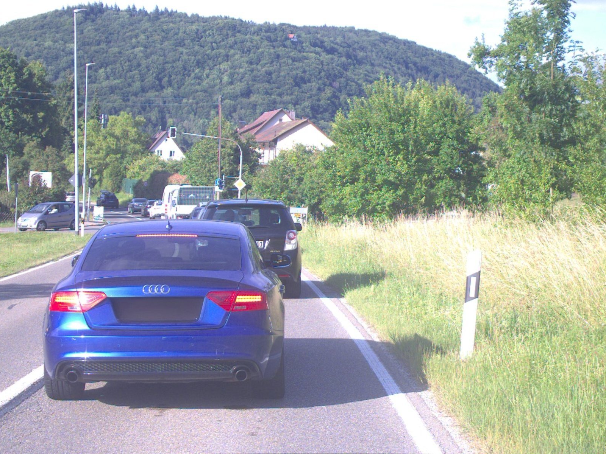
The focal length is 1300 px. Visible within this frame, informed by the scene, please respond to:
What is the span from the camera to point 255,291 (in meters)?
9.10

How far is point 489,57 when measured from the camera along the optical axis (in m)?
48.1

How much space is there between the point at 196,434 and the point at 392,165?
144ft

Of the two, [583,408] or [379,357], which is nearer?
[583,408]

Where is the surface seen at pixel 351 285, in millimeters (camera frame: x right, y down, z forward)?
(875, 1037, 23273)

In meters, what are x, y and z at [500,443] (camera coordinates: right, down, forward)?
(1.22, 1.34, 8.03)

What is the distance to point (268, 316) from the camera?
9.11 m

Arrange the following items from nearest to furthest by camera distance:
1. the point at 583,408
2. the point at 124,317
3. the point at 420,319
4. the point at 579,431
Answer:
the point at 579,431, the point at 583,408, the point at 124,317, the point at 420,319

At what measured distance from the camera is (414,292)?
19.2 metres

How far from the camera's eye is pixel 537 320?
1374 cm

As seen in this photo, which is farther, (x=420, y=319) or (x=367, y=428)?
(x=420, y=319)

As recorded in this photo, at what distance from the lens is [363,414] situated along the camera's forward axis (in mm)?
9373

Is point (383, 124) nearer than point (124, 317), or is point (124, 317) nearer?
point (124, 317)

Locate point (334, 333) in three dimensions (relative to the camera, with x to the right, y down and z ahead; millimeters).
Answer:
(374, 1249, 15345)

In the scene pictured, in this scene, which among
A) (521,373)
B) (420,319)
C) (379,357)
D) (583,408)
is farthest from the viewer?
(420,319)

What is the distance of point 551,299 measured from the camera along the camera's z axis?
49.0 feet

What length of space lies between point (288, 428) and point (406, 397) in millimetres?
1754

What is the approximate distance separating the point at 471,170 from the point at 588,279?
53.5 metres

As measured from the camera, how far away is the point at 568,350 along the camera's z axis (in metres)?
10.3

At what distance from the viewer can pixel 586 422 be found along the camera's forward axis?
770cm

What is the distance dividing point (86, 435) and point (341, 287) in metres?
15.5

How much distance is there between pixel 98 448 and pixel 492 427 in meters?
2.50

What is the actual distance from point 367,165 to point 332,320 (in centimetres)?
3628
